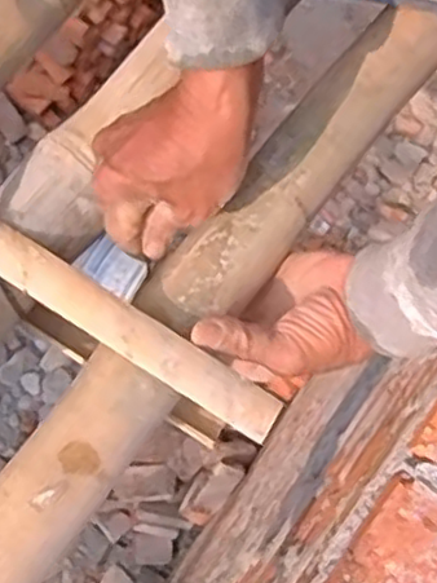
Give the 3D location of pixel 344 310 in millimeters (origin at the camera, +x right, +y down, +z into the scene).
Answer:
(76, 12, 499)

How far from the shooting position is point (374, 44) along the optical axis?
0.590 meters

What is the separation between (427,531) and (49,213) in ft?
1.242

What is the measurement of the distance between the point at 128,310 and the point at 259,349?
0.081 meters

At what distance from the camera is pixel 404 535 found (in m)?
0.631

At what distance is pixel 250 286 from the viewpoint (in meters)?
0.530

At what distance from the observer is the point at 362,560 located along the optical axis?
0.626 metres

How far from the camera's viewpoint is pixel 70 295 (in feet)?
1.539

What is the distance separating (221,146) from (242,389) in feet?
0.454

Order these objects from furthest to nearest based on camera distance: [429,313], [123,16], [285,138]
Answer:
[123,16] > [285,138] > [429,313]

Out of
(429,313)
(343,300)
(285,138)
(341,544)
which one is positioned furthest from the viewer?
(341,544)

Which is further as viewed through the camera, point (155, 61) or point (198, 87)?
point (155, 61)

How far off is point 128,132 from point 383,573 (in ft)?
1.278

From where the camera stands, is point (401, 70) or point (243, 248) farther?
point (401, 70)

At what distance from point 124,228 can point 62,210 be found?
42 millimetres

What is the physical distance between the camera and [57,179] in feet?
1.674

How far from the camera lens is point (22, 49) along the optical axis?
1.859 ft

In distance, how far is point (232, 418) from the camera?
0.461m

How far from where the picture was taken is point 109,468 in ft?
1.552

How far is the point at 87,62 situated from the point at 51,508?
673 mm

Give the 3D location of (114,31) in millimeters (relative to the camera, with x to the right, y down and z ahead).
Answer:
(-128, -317, 984)

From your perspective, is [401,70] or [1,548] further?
[401,70]

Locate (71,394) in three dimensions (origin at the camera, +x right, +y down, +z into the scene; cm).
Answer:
(-9.1, 6.4, 49.2)
